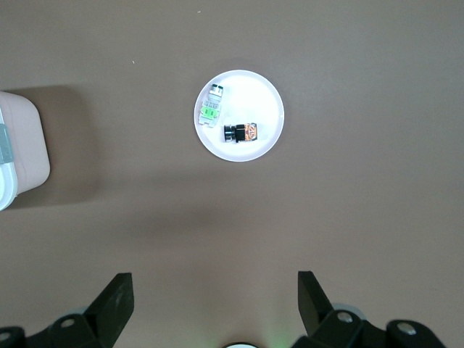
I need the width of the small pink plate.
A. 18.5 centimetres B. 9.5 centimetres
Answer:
A. 18.5 centimetres
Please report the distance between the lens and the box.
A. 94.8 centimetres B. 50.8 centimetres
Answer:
B. 50.8 centimetres
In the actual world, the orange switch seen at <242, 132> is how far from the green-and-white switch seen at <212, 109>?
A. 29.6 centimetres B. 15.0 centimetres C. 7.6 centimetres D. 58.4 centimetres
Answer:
C. 7.6 centimetres
